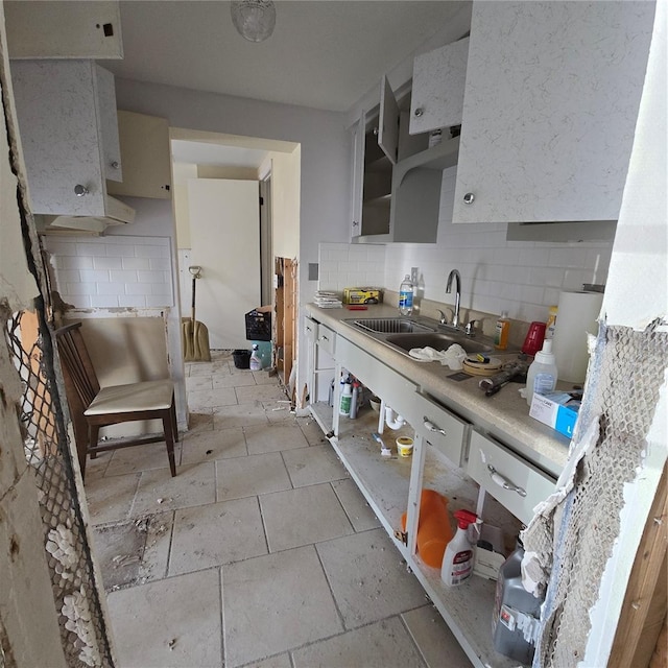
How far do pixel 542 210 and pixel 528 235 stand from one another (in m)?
0.22

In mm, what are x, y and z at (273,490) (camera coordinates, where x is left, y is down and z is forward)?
(357, 927, 2150)

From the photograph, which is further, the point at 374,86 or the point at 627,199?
the point at 374,86

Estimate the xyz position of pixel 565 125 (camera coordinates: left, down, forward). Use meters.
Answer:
(-0.63, -0.57, 0.99)

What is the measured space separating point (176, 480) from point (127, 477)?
316 mm

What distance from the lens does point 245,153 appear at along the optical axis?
4.04 metres

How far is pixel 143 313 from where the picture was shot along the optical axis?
8.40 ft

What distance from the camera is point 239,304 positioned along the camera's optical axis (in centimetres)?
479

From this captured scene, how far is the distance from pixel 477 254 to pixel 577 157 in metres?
1.00

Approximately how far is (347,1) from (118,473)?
9.14ft

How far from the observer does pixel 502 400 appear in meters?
1.09

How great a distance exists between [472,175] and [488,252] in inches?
29.7

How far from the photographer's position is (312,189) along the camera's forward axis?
274 centimetres

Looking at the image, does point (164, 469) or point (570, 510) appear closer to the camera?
point (570, 510)

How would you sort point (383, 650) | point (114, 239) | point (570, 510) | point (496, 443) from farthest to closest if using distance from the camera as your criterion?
point (114, 239) > point (383, 650) > point (496, 443) > point (570, 510)

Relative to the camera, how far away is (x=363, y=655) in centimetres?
130

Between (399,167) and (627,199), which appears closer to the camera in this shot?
(627,199)

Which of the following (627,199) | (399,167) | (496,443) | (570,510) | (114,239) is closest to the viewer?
(627,199)

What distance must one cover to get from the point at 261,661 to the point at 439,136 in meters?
2.29

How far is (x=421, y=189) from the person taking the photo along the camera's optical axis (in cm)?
213

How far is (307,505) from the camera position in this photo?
2.03 m

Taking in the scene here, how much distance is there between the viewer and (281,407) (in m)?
3.24

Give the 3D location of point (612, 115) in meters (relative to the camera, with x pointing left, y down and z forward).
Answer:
(-0.70, -0.55, 0.92)
